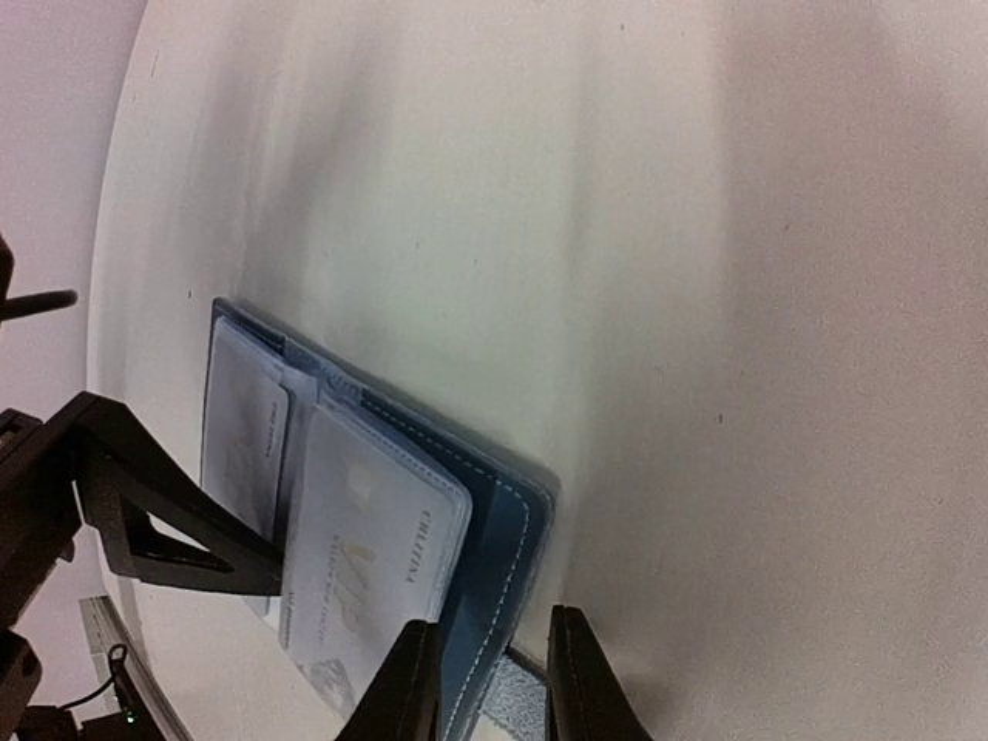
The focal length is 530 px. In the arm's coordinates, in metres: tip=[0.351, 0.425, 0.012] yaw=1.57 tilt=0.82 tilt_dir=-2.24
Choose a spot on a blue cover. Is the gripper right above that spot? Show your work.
Blue cover: pixel (513, 505)
Where the gripper would land: (503, 628)
Gap right in the picture ≈ 0.002 m
Gap up in the picture ≈ 0.027 m
Picture right, in the arm's axes = (cos(yaw), sin(yaw)) = (cos(1.57), sin(1.57)) = (0.001, 1.000)
Picture up, in the arm's axes = (-sin(yaw), cos(yaw)) = (-1.000, 0.001)
Move = gap right × picture right + gap up × picture up = 0.002 × (0.001, 1.000) + 0.027 × (-1.000, 0.001) = (-0.027, 0.002) m
Target = tip + move = (0.351, 0.425) + (-0.027, 0.002) = (0.324, 0.427) m
Length of the move = √((-0.027)² + 0.002²) = 0.027 m
Lined up (within 0.02 m)? 0.027 ≥ 0.02, so no
